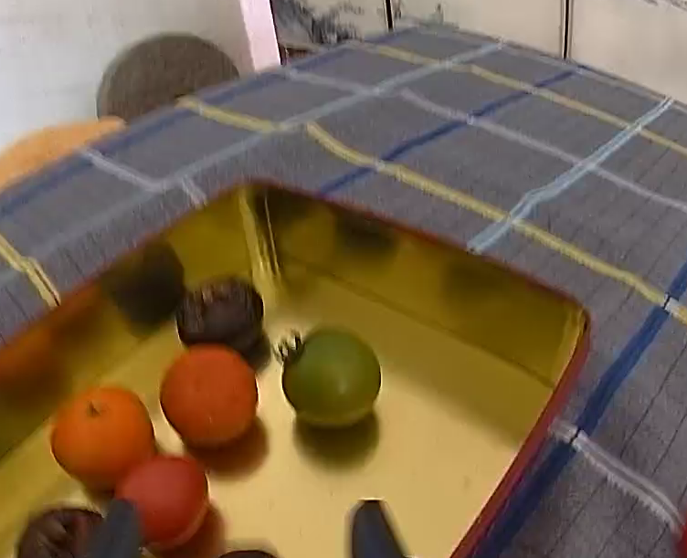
Work out how far the point at (556,281) is from the camera's viewpoint. Reply in plain English.
10.9 in, roughly.
Find the depth of the point at (669,347). Reply in plain English.
Roughly 9.4 in from the viewpoint.
In three-dimensional space, how far apart are the point at (556,281) and the point at (135,40)? Reply in plain English.
I get 63.3 in.
If you stretched a string from the point at (375,251) straight to the point at (669,347), how long would it be? Reply in plain English.
About 5.9 in apart.
